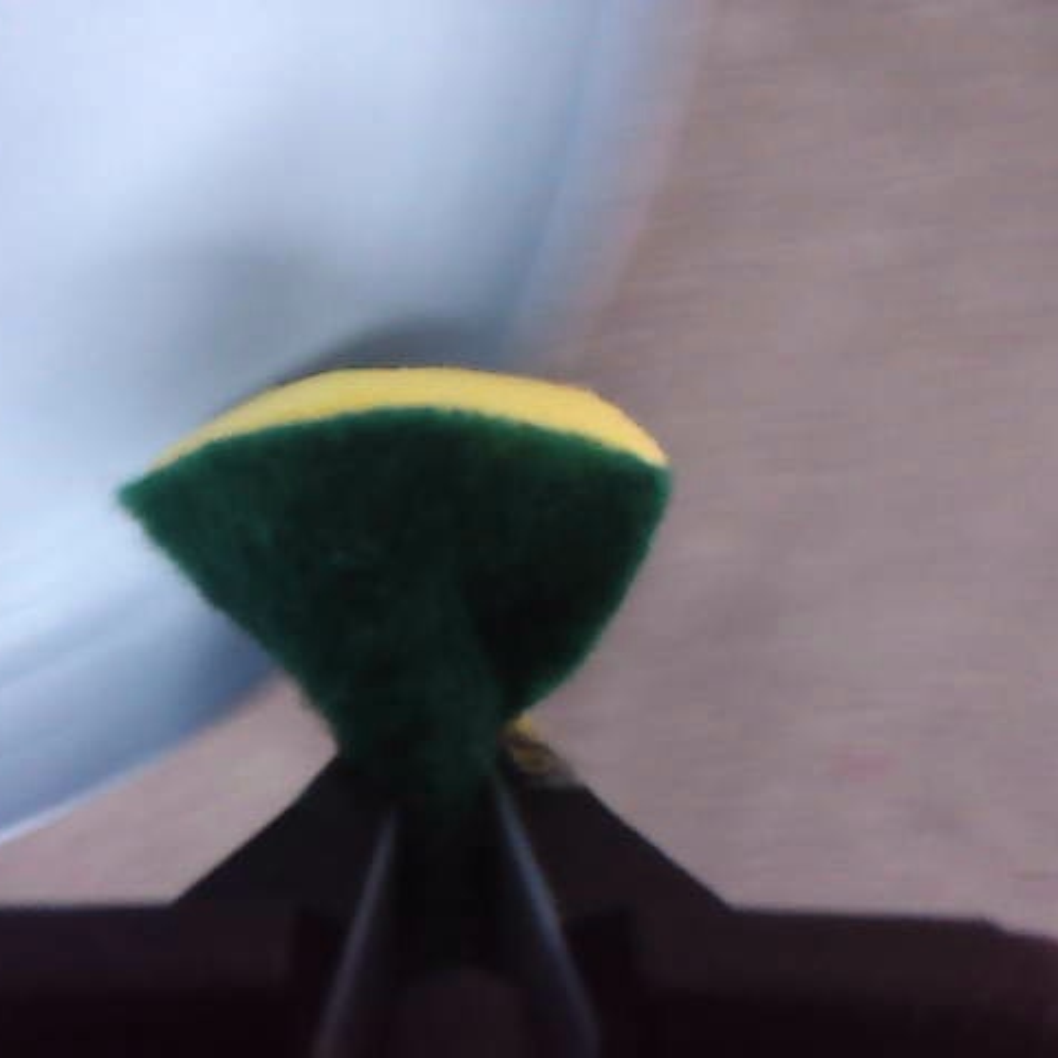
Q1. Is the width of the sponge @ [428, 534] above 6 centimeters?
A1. No.

